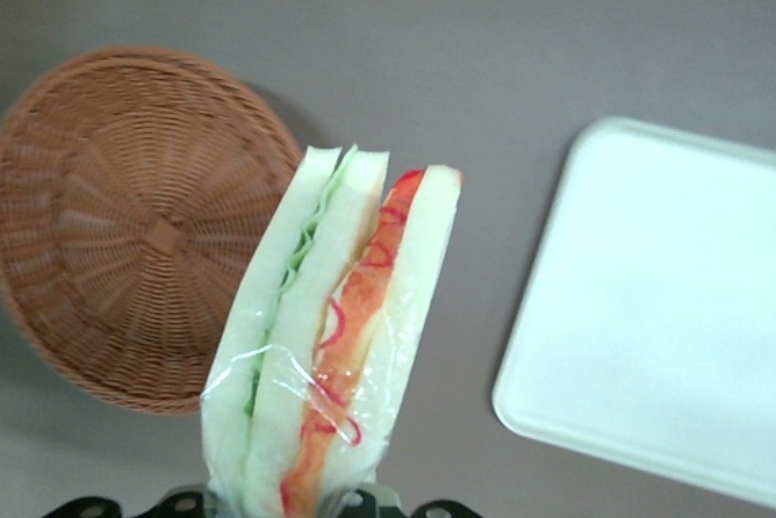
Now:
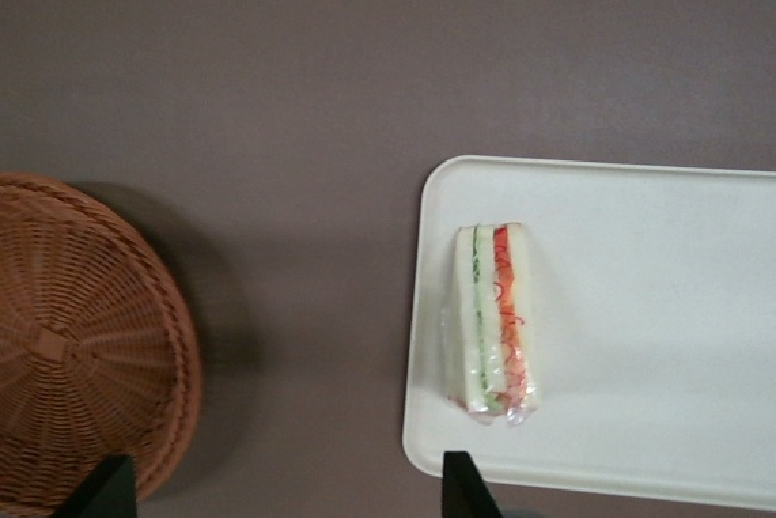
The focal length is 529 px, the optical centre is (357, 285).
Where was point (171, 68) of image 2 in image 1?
out of view
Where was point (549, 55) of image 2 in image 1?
[733, 30]
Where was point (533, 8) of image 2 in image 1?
out of view
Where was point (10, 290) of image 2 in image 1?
[131, 174]
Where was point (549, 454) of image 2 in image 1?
[633, 431]
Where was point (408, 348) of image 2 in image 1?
[517, 302]
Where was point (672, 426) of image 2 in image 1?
[763, 424]
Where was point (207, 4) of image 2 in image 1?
out of view
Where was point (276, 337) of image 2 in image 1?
hidden
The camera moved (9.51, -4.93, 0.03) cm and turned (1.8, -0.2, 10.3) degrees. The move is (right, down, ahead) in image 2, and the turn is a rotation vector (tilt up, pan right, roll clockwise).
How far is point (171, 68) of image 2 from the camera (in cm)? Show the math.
Same point in image 1: out of view, so can't triangulate
Depth by eye ≈ 41.5 cm
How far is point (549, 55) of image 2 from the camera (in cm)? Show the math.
Same point in image 1: (733, 30)
Lens distortion: small
With the camera's turn undone = (733, 30) rotated by (-1.8, 0.2, -10.3) degrees = (680, -12)
Disparity in x = 680 − 549 = 131 px
Pixels from centre = 680 − 357 = 323 px
Depth = (focal length × move right − pixels from centre × move ahead) / disparity = (529 × 9.51 − 323 × 0.03) / 131 = (5030.79 − 9.69) / 131 = 5021.1 / 131 = 38.3 cm
